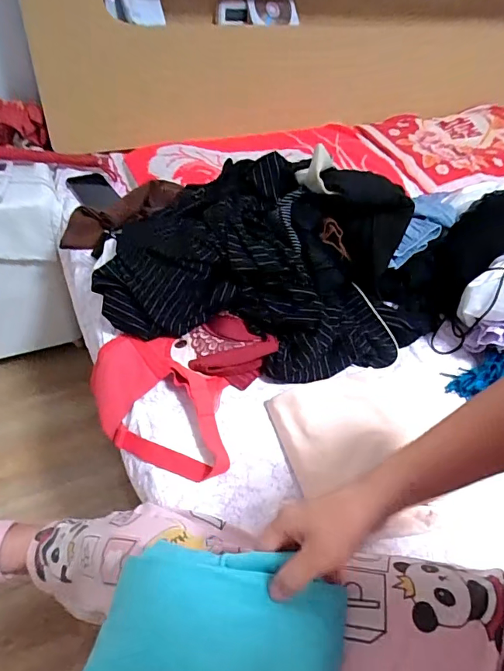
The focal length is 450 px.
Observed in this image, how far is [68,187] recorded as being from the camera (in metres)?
0.94

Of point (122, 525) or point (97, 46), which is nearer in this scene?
point (122, 525)

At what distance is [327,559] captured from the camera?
0.34 meters

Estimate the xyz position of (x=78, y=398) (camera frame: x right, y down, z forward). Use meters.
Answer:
(-0.431, 0.157, 1.113)

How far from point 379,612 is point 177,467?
0.940 feet

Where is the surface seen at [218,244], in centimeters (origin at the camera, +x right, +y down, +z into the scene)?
(-4.9, -13.4, 65.7)

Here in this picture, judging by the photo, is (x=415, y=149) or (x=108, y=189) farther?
(x=415, y=149)

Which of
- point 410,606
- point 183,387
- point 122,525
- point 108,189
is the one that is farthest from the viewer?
point 108,189

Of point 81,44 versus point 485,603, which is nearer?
point 485,603

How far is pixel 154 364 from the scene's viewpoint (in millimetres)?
645

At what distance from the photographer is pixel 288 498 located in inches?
21.63

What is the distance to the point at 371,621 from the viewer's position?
36.0 cm

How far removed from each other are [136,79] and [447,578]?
3.952 ft

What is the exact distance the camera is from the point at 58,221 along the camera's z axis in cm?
87.5

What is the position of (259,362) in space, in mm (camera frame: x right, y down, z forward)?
(11, 40, 664)

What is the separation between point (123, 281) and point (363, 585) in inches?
19.81

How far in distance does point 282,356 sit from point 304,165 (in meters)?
0.38

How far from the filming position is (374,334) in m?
0.70

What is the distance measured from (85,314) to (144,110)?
730 mm

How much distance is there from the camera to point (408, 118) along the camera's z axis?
1.32 m

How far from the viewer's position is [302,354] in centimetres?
65.4

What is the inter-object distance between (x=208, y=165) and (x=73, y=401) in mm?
652

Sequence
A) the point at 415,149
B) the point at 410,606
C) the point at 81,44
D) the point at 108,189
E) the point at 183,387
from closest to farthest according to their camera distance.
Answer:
the point at 410,606 < the point at 183,387 < the point at 108,189 < the point at 81,44 < the point at 415,149
